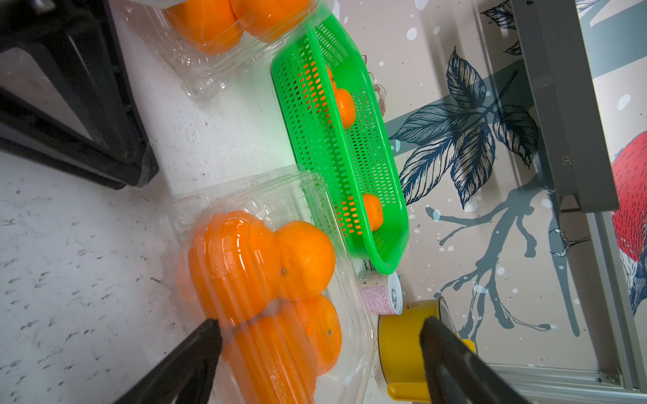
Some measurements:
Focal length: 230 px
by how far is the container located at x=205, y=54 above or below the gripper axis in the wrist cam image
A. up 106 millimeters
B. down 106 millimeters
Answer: A
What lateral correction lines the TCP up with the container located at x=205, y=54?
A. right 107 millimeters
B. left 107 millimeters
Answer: B
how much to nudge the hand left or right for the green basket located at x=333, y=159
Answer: Right 14 millimeters
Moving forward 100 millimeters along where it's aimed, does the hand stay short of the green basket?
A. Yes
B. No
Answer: A
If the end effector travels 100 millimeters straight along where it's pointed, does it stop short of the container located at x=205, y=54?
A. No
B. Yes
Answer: B
